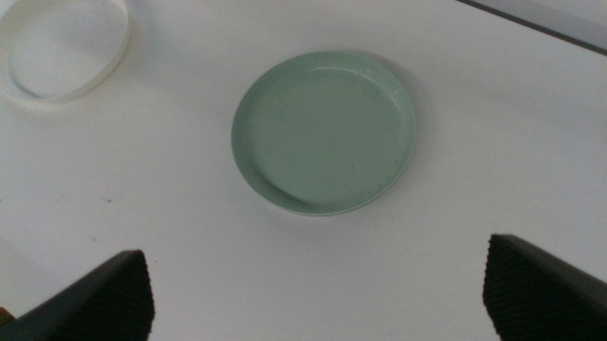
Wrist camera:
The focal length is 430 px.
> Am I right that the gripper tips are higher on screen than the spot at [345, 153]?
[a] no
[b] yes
a
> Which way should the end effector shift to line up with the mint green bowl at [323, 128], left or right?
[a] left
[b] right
b
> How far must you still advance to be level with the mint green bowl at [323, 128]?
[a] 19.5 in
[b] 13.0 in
b
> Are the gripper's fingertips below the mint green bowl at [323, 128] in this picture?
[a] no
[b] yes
b
